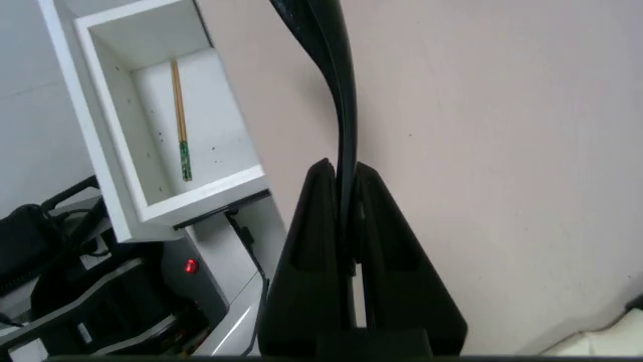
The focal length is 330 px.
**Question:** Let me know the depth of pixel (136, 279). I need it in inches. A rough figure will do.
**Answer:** 28 in

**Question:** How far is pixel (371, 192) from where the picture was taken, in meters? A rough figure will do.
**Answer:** 0.10 m

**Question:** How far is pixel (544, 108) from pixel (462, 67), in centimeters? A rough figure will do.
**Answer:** 6 cm

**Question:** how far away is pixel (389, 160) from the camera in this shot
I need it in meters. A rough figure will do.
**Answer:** 0.19 m

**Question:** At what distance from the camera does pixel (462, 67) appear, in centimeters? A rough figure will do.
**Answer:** 20 cm

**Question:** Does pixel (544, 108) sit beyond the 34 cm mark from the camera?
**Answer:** no

